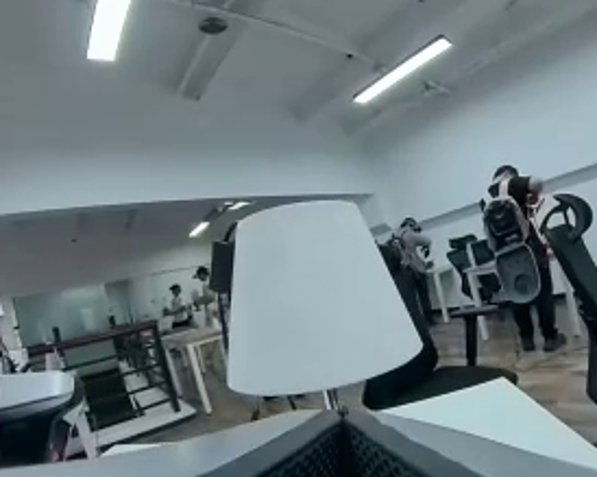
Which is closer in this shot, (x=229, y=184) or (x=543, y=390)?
(x=543, y=390)

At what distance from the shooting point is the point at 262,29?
3016mm

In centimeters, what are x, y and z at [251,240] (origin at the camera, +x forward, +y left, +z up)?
(34.1, 4.8, -0.2)

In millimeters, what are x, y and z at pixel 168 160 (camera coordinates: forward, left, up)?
(3481, 1406, 843)

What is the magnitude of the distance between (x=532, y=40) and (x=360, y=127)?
2629 millimetres

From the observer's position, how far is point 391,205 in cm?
497.1

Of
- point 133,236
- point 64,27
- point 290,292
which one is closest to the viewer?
point 290,292

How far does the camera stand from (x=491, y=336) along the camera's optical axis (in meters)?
2.86

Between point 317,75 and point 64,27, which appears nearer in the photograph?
point 64,27

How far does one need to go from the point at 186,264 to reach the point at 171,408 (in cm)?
248.0

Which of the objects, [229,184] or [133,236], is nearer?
[229,184]

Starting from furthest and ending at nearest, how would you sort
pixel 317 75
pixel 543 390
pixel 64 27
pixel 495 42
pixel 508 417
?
pixel 317 75 → pixel 495 42 → pixel 64 27 → pixel 543 390 → pixel 508 417

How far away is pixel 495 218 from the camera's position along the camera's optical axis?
2.24 metres

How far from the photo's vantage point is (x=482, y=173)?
3.74 meters

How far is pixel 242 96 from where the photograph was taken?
411.5 centimetres

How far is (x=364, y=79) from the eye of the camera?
3719mm

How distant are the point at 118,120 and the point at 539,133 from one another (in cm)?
461.1

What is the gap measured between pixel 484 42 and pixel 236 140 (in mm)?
3177

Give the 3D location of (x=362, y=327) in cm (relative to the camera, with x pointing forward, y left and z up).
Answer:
(28.2, -5.6, -7.9)

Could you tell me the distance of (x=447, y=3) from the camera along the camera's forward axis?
261.7 cm

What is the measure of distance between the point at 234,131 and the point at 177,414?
317.5 cm

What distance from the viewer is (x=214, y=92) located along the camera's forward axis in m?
3.90

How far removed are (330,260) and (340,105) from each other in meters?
4.58
